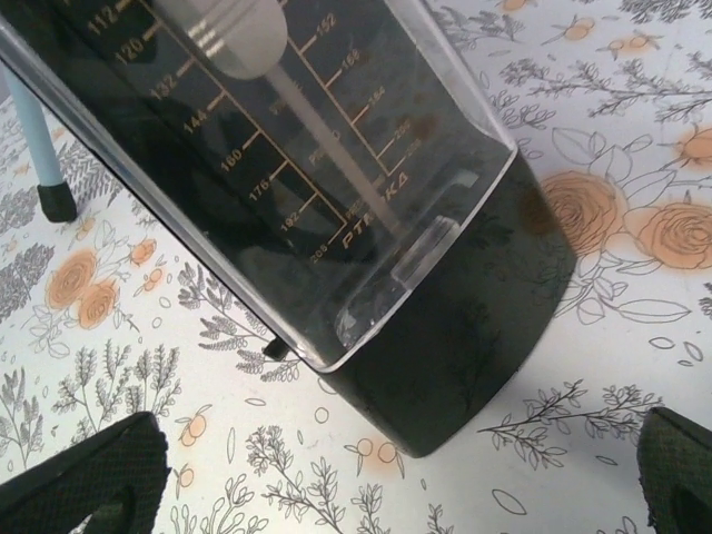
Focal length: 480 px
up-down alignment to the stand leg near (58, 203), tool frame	23 millimeters down.
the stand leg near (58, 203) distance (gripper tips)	326 millimeters.
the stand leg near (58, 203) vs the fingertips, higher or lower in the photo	Higher.
